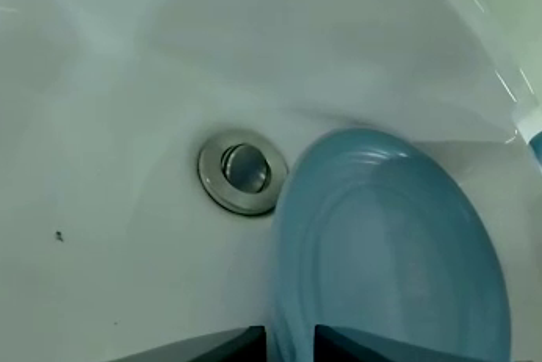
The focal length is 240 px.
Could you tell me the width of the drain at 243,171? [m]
Approx. 0.054m

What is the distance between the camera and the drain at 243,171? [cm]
Approx. 14.6cm

